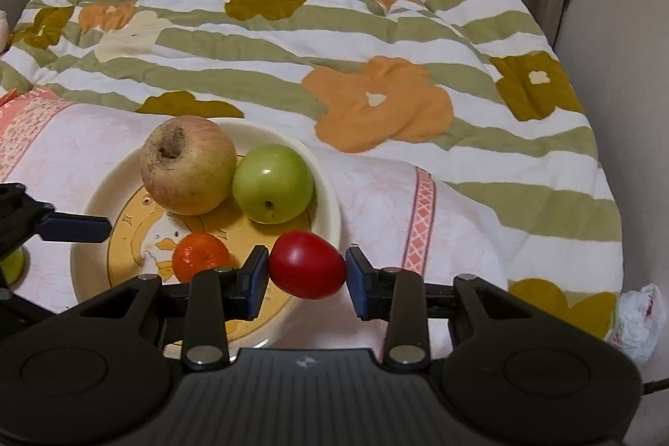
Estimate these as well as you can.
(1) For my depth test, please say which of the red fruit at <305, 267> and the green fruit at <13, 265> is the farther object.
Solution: the green fruit
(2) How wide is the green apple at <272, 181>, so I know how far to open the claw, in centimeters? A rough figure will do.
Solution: 5cm
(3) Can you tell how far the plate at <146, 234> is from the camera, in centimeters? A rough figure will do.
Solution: 25cm
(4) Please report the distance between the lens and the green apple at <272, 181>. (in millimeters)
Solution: 220mm
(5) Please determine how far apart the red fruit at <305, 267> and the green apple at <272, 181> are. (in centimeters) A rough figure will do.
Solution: 9cm
